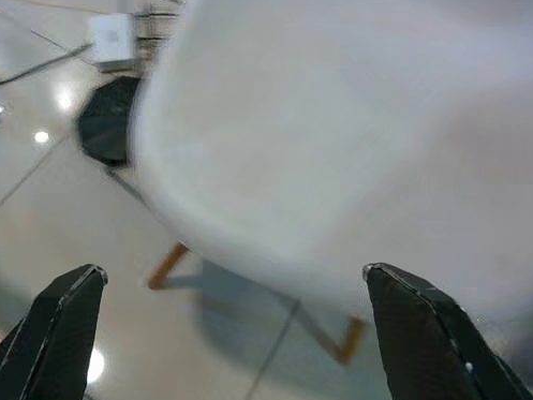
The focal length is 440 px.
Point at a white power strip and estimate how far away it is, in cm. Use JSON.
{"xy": [118, 50], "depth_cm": 113.5}
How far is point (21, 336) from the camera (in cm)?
7.8
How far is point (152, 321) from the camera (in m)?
0.850
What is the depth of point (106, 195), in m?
0.956
